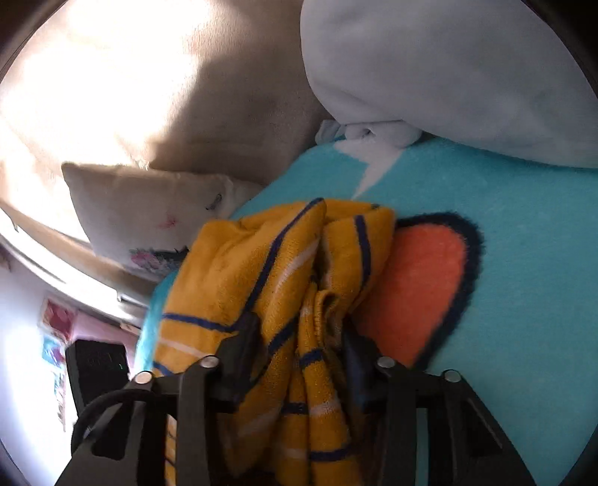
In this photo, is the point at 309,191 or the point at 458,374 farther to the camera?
the point at 309,191

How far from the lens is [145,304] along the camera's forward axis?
731 millimetres

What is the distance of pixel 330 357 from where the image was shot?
0.091m

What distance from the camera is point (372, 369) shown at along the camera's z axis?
0.071 metres

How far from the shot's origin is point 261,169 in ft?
1.146

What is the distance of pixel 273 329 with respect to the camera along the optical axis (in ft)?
0.306

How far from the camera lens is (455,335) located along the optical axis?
0.261 ft

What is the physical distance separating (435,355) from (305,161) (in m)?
0.249

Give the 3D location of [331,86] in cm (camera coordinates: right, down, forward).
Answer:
(2.8, -13.3, 14.2)

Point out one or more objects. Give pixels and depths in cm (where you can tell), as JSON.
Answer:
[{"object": "turquoise blanket", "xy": [523, 262]}, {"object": "beige cushion", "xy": [150, 209], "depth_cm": 27.7}, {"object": "pale blue pillow", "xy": [449, 75]}]

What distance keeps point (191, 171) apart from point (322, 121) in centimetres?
22.1

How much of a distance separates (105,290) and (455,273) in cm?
169.4

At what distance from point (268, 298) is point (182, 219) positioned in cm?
27.7

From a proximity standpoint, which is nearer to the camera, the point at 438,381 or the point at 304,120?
the point at 438,381

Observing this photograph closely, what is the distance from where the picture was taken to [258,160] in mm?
337

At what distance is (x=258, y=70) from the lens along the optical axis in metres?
0.201

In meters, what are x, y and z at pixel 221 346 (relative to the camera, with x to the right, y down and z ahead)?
(-0.031, 0.037, 0.087)

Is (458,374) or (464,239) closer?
(458,374)
